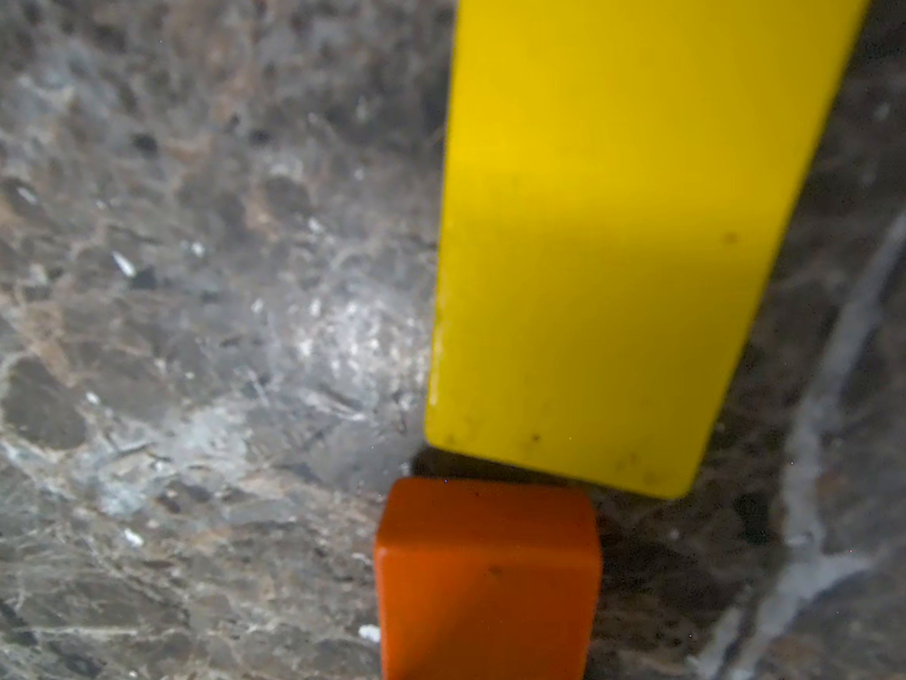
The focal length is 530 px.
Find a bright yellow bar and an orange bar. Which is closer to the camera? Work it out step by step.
Bright yellow bar: pixel (654, 47), depth: about 4.0 cm
Orange bar: pixel (488, 554), depth: about 6.5 cm
Compare the depths: 4.0 < 6.5
Closer to the camera: bright yellow bar
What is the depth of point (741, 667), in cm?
8.4
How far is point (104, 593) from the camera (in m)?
0.11
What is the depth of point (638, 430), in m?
0.05
